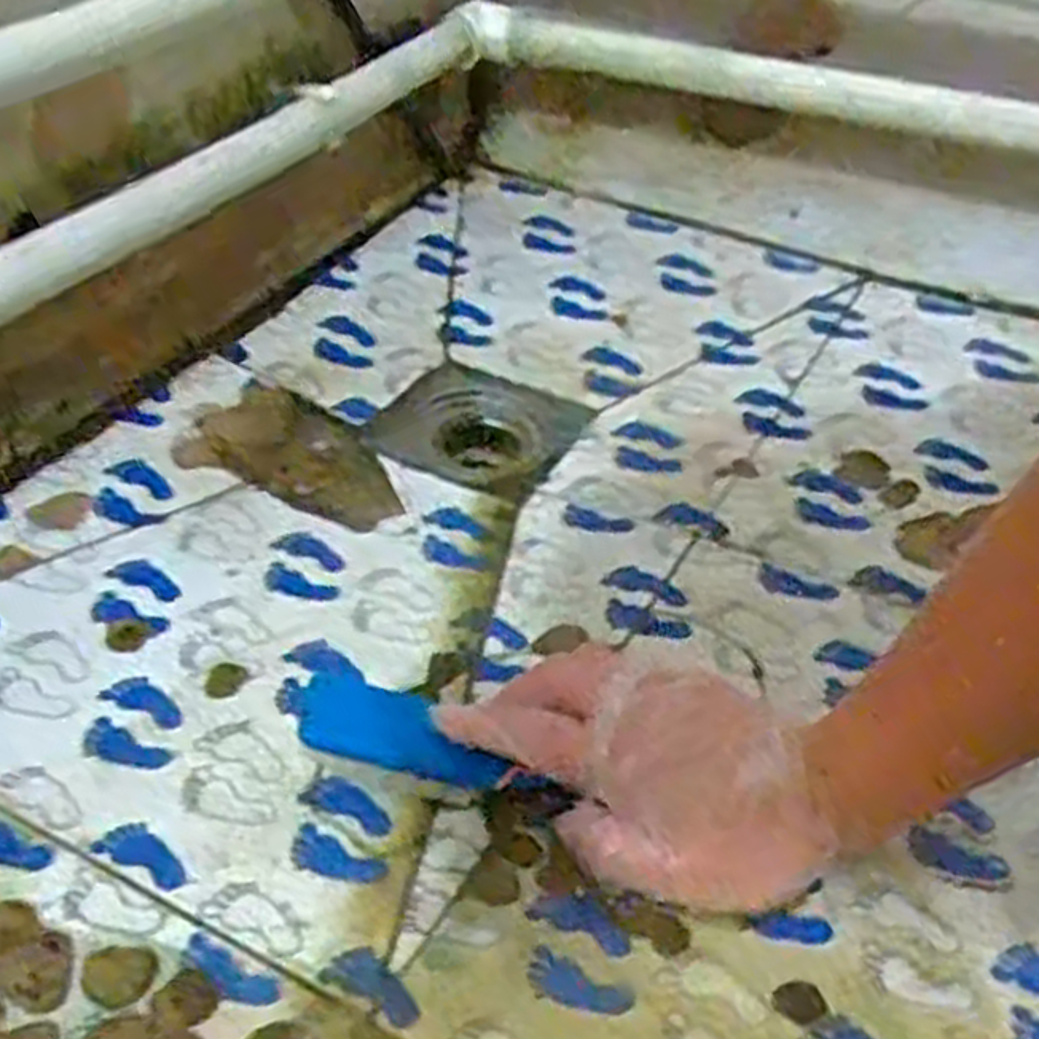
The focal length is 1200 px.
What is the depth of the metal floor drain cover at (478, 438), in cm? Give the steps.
Opposite edges: (360, 430), (595, 414)
Real size ~ 13.2 cm
Apparent size = sqrt((595 - 360)**2 + (430 - 414)**2) = 236 px
Depth = focal length * real size / apparent size = 1200 * 13.2 / 236 = 67.1 cm
